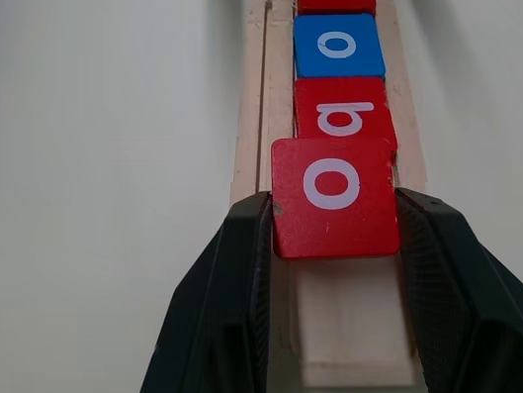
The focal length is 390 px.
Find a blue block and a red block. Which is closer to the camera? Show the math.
Blue block: pixel (336, 57), depth ≈ 12.3 cm
Red block: pixel (334, 210), depth ≈ 9.0 cm
Depths: 9.0 < 12.3
Answer: red block
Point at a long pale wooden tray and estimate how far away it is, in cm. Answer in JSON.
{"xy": [336, 309], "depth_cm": 9.6}
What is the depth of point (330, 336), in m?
0.09
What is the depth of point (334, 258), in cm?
8.7
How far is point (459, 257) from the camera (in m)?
0.07
